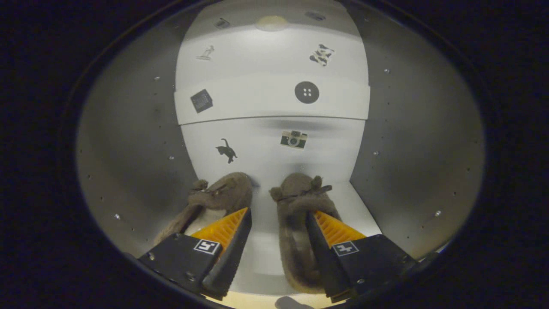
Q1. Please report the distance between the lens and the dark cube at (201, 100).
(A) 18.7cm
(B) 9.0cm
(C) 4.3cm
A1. (A)

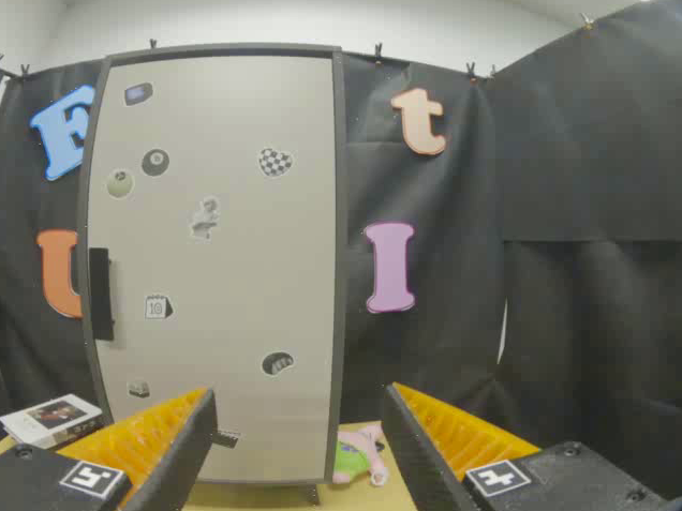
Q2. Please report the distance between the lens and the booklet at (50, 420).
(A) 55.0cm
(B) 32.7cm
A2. (A)

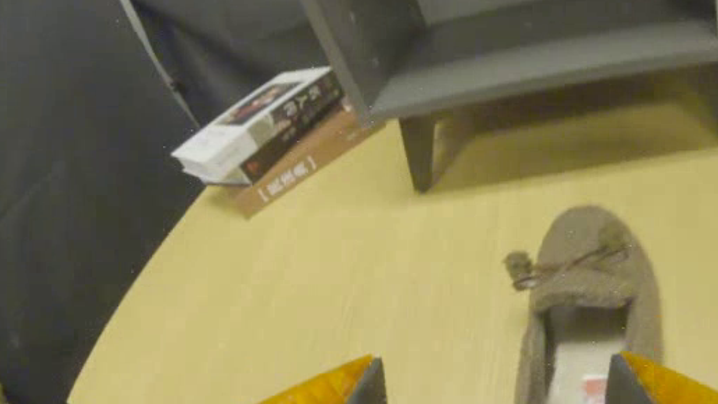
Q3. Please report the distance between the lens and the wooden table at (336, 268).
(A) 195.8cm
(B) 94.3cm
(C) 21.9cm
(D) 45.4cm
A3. (D)

